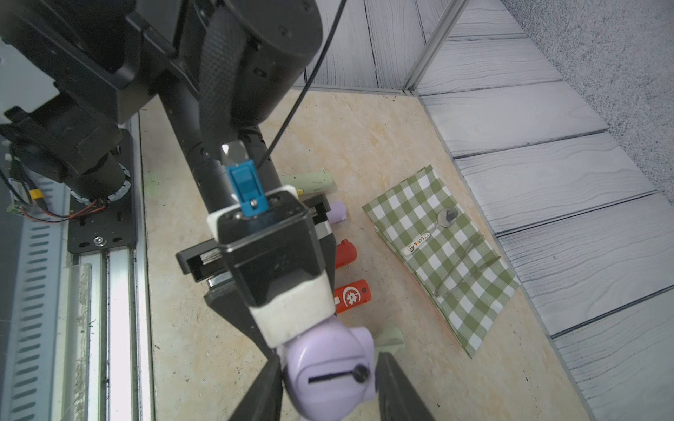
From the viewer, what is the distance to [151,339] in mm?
305

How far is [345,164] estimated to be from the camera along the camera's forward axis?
20.26 inches

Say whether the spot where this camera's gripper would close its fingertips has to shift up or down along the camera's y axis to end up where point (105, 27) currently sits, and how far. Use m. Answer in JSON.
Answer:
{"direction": "up", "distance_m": 0.144}

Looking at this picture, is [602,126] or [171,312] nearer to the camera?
[171,312]

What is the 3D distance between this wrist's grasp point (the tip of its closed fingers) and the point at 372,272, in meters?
0.347

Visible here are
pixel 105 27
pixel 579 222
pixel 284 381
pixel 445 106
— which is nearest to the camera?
pixel 284 381

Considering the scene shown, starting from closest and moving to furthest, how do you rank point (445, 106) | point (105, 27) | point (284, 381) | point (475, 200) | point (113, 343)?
1. point (284, 381)
2. point (105, 27)
3. point (113, 343)
4. point (475, 200)
5. point (445, 106)

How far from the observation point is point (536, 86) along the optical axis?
47.9 centimetres

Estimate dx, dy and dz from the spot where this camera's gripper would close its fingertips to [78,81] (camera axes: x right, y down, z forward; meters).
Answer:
(-0.151, -0.130, 0.044)

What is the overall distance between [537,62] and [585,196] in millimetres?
263

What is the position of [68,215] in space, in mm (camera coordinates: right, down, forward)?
(-364, -12, 324)

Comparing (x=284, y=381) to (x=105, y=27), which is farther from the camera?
(x=105, y=27)

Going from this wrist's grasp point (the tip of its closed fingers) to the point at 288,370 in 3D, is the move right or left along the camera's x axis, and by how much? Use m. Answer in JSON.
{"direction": "left", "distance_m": 0.017}

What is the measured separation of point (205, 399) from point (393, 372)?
325mm

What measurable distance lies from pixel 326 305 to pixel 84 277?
0.388m

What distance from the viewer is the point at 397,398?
7.0 cm

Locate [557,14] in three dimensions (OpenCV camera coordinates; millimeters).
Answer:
(416, -363, 437)

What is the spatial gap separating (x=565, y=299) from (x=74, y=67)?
73.4cm

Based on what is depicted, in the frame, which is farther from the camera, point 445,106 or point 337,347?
point 445,106

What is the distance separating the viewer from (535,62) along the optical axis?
1.562 ft

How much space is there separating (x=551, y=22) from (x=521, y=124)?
16.8cm

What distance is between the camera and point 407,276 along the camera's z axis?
0.451m

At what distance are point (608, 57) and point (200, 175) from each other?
25.25 inches

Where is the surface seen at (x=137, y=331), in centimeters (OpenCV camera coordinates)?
(-25.2, 12.8, 30.3)

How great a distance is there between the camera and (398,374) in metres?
0.080

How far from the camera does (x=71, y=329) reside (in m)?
0.284

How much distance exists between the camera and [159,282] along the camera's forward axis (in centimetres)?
33.0
